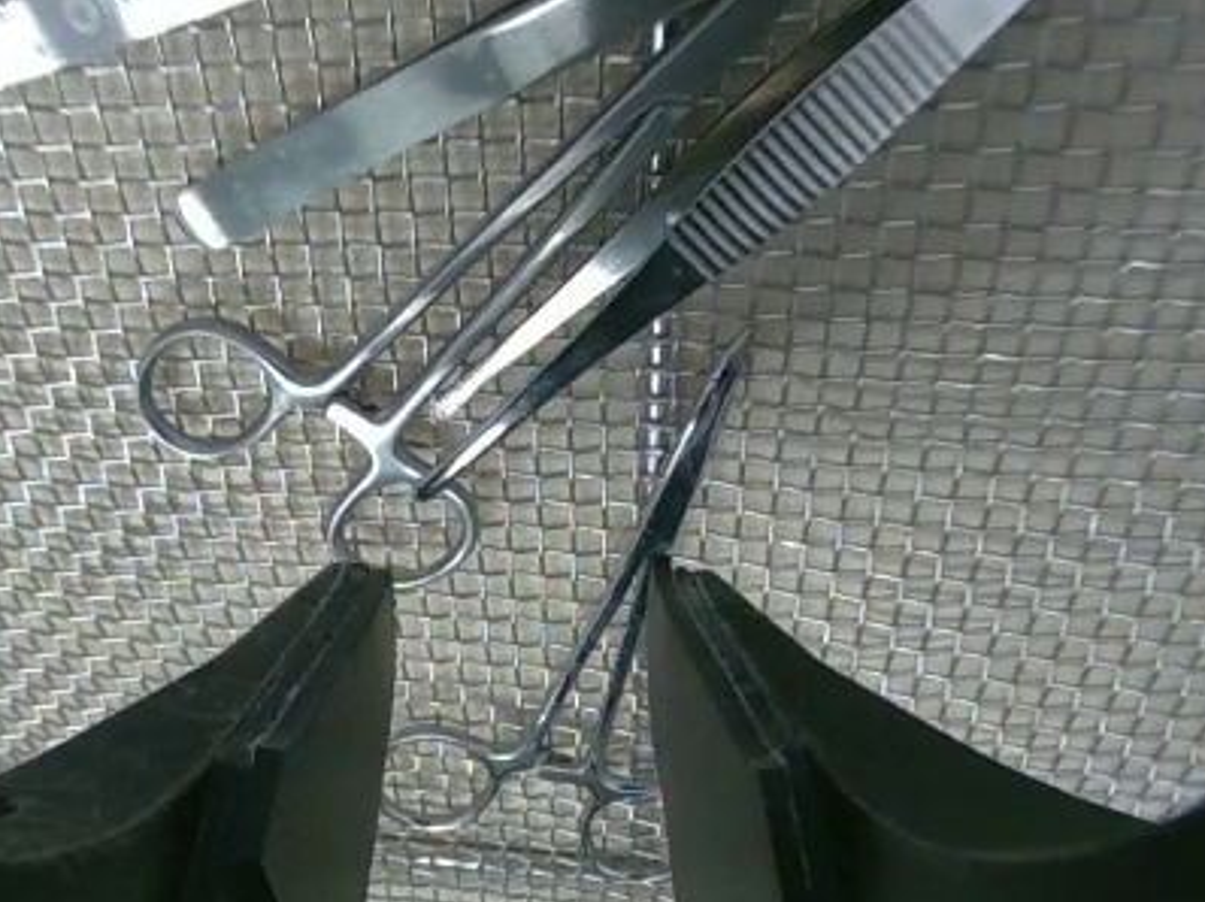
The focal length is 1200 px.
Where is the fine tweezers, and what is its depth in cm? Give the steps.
Location: (834, 104)
Edges: (828, 33), (906, 117)
Apparent span = sqrt((906 - 828)^2 + (117 - 33)^2) = 115 px
Actual span ≈ 1.4 cm
Depth = focal length * actual span / apparent span = 1200 * 1.4 / 115 = 14.6 cm
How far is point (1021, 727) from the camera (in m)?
0.197
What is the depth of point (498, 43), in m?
0.139
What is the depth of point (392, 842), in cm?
24.2
